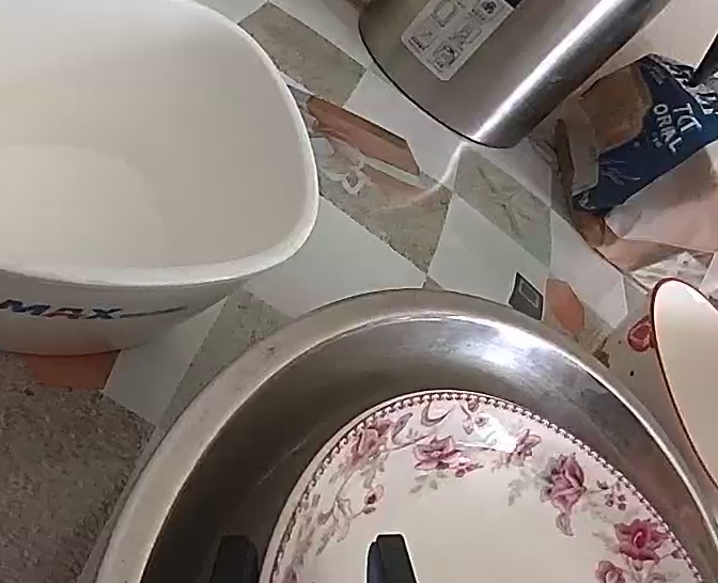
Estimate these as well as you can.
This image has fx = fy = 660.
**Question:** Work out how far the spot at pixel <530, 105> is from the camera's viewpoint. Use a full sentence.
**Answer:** From the viewpoint of this photo, the spot at pixel <530, 105> is 35.4 cm away.

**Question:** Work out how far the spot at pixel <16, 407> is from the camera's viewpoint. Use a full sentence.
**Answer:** From the viewpoint of this photo, the spot at pixel <16, 407> is 15.3 cm away.

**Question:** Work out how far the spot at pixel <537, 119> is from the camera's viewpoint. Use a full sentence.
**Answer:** From the viewpoint of this photo, the spot at pixel <537, 119> is 37.4 cm away.

